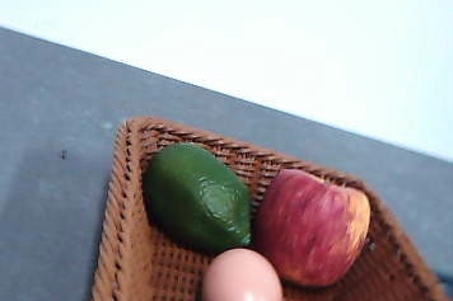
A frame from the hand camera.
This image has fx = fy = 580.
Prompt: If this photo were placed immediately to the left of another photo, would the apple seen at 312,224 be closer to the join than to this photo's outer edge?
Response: yes

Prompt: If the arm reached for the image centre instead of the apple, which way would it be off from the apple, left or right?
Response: left

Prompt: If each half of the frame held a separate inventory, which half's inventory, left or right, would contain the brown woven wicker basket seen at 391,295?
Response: right

